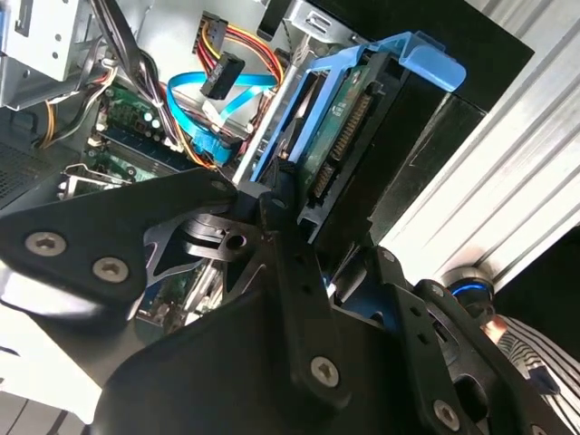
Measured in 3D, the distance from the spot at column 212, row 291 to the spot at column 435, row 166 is 34.0 centimeters.
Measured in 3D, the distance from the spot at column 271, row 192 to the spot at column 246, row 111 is 21.4 centimeters.
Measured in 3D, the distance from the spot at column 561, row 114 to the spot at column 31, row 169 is 52.9 centimeters.
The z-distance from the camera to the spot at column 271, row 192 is 12.5 centimeters.
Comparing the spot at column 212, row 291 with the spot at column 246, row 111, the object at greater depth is the spot at column 212, row 291.
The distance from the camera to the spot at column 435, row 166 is 21.0 centimeters.
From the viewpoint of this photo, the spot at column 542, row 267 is 68.9 centimeters away.
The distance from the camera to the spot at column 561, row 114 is 36.4 centimeters.
